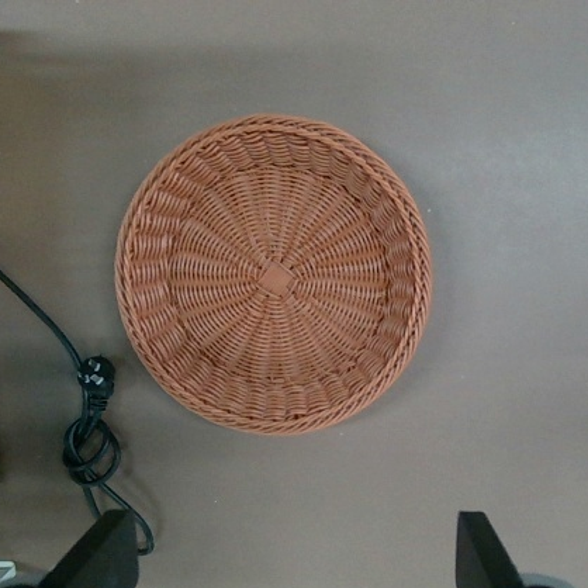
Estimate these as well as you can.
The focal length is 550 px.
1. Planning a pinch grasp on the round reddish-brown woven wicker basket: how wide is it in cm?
29.0cm
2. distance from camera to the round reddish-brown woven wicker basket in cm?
54.2cm
